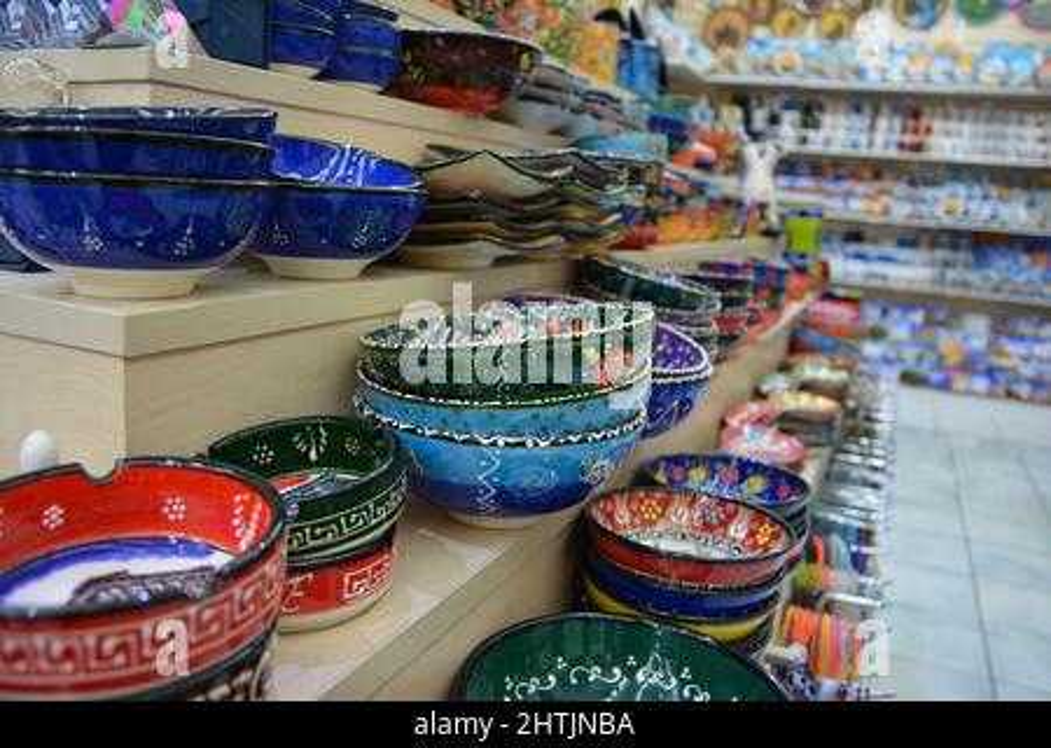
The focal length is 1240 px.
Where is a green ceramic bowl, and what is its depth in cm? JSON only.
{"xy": [608, 665], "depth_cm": 67.2}
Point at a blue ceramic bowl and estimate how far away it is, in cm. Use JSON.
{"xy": [510, 412], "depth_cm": 60.4}
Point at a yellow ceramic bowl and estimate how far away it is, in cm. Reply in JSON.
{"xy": [706, 629], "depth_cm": 70.2}
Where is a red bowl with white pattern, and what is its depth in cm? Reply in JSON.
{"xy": [687, 536], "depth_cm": 83.3}
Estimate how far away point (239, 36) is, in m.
0.669
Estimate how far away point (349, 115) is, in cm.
74.8
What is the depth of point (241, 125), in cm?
56.3
